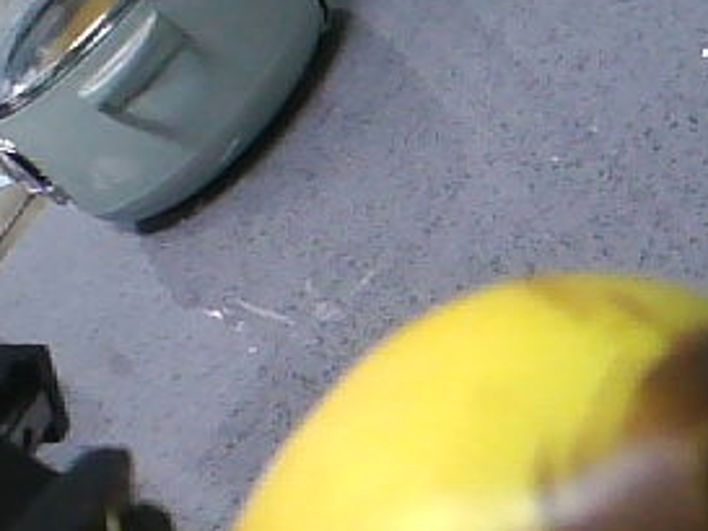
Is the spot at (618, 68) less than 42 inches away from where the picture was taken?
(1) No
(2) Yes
(2)

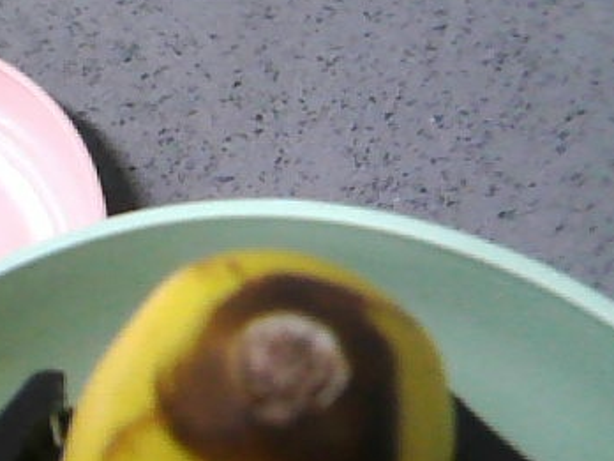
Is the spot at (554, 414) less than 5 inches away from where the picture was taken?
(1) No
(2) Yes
(1)

